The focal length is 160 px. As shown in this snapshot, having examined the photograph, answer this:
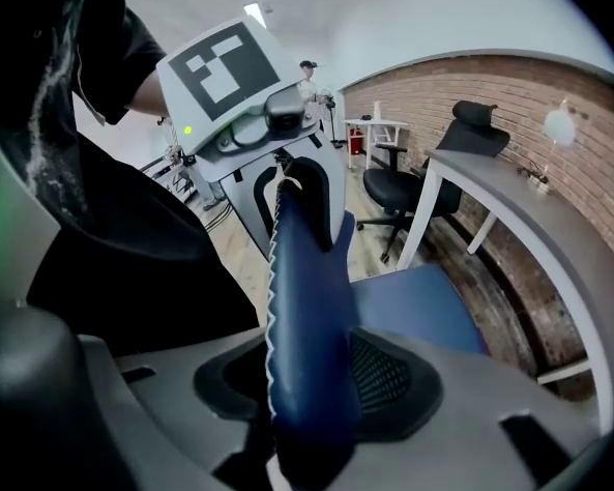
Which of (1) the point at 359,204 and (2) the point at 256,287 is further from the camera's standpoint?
(1) the point at 359,204

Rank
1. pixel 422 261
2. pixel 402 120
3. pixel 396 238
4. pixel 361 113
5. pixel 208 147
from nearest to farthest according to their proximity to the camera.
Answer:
pixel 208 147
pixel 422 261
pixel 396 238
pixel 402 120
pixel 361 113

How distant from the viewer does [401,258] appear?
0.84 meters

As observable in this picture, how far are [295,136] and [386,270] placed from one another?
1.02 metres

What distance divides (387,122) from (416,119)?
0.32 metres

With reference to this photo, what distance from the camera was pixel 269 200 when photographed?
75.58 inches

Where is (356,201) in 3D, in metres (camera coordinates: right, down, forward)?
(0.524, -0.472, 1.578)

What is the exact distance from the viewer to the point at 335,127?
10.800ft

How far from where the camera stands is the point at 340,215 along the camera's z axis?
14.7 centimetres

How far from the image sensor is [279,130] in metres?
0.10

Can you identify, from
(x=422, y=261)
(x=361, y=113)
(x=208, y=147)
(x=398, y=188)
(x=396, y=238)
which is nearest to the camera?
(x=208, y=147)

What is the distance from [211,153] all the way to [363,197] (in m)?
1.72

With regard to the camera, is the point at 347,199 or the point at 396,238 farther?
the point at 347,199

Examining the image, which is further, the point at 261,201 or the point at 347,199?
the point at 347,199

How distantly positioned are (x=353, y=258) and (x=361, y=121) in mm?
1531

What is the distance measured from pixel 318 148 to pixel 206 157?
9.4 cm

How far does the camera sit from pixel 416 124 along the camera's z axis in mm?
1172

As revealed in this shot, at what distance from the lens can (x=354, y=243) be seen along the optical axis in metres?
1.17

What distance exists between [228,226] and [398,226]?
1657mm

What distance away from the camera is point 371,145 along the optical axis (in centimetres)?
146.9

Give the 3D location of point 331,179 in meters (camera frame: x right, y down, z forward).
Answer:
(0.022, -0.060, 0.134)

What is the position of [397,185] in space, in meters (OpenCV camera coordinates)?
(0.519, -0.352, 0.795)

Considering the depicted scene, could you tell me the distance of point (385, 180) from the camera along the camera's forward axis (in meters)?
0.86
